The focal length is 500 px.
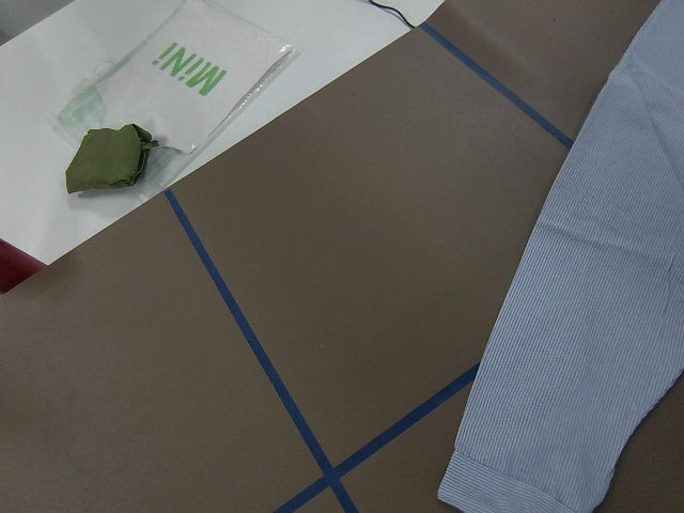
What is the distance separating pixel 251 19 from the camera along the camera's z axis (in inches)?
35.22

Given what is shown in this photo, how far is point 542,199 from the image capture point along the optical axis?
0.52 m

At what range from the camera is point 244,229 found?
57.7 cm

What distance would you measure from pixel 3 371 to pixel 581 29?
790mm

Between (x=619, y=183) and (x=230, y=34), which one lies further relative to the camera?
(x=230, y=34)

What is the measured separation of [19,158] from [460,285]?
78.9cm

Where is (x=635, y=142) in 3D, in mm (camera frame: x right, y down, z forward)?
(309, -123, 523)

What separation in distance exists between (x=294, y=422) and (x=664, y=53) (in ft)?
1.89

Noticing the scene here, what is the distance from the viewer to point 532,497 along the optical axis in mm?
401

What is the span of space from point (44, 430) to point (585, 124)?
665 mm

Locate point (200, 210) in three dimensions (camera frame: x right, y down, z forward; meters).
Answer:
(-0.172, -0.060, 0.602)

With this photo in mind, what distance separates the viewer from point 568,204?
50.8cm

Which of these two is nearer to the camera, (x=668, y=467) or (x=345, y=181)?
(x=668, y=467)

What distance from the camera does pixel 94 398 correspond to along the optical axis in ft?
1.71

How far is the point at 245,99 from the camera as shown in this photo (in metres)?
0.81

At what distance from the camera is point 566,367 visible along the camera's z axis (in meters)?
0.44

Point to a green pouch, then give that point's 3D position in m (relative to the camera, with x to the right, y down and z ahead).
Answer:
(107, 160), at (-0.360, -0.151, 0.760)

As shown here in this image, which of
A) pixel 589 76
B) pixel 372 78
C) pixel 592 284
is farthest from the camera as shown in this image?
pixel 372 78
